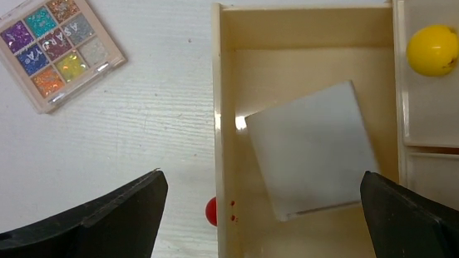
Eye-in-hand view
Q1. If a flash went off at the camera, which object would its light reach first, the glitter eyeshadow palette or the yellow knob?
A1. the yellow knob

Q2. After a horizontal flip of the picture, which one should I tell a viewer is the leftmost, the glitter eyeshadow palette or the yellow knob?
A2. the yellow knob

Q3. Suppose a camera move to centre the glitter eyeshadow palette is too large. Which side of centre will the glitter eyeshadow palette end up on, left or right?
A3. right

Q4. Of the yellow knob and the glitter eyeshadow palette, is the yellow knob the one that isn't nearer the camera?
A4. no

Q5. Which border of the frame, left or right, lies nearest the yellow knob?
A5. right

